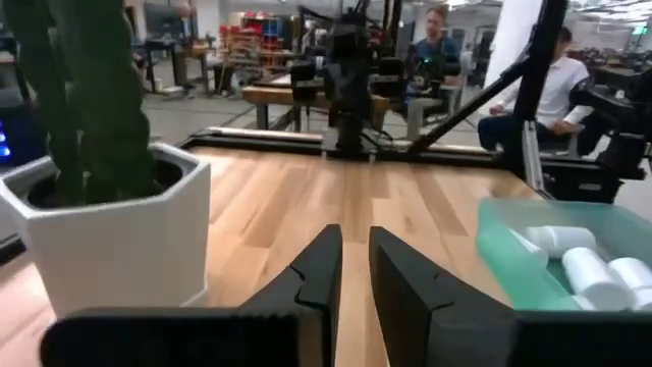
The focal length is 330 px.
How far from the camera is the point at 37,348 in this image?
0.867ft

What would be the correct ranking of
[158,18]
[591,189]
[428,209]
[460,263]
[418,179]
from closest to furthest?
1. [460,263]
2. [428,209]
3. [418,179]
4. [591,189]
5. [158,18]

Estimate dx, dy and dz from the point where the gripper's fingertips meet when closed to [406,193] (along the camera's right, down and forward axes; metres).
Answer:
(0.130, -0.007, 0.479)

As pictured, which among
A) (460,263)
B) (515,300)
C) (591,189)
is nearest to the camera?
(515,300)

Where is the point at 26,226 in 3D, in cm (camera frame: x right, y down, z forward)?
(-17.9, 2.4, 19.5)

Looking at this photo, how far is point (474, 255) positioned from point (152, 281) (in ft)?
1.183

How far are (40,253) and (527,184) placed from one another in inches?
29.04

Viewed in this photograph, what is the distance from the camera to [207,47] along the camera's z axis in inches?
211.96

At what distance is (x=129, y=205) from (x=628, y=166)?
0.922 m

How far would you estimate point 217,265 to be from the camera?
1.226 ft

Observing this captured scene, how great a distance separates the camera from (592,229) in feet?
1.398

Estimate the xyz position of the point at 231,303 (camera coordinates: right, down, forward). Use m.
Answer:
(-0.094, 0.114, 0.321)

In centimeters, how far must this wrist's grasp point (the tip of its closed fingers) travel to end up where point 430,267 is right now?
3.8

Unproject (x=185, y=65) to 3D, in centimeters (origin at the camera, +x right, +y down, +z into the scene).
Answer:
(-241.6, -204.9, 558.0)

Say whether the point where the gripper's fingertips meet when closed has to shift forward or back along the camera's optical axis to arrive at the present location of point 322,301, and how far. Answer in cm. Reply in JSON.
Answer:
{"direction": "back", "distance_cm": 4.7}

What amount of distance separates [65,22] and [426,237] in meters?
0.424

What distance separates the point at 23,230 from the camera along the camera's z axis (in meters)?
0.202

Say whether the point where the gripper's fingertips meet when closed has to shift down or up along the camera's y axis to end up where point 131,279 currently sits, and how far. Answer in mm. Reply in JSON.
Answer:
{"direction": "down", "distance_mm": 49}

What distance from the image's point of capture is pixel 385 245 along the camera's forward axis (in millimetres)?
88

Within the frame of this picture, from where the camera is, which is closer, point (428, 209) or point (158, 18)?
point (428, 209)

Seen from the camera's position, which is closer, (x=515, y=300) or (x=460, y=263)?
(x=515, y=300)

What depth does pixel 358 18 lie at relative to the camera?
0.567 metres

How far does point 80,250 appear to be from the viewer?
0.213 meters

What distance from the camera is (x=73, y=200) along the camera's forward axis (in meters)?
0.243

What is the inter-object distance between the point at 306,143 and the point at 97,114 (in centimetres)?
59.2

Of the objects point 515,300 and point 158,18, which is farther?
point 158,18

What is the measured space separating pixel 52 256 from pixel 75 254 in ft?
0.043
